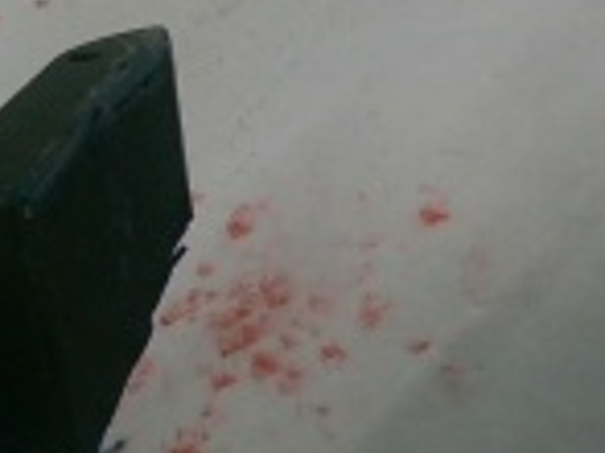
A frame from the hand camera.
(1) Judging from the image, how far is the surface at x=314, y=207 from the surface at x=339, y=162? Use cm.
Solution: 0.9 centimetres.
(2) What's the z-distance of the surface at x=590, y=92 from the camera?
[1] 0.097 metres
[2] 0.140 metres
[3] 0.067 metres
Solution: [2] 0.140 metres
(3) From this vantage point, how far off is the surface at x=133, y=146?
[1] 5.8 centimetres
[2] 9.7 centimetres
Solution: [2] 9.7 centimetres
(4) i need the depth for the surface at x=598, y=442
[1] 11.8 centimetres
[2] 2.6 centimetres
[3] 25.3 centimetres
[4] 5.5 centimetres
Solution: [1] 11.8 centimetres
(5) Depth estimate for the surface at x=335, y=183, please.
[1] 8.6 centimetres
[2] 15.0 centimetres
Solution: [2] 15.0 centimetres
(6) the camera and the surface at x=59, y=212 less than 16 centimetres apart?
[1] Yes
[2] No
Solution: [1] Yes
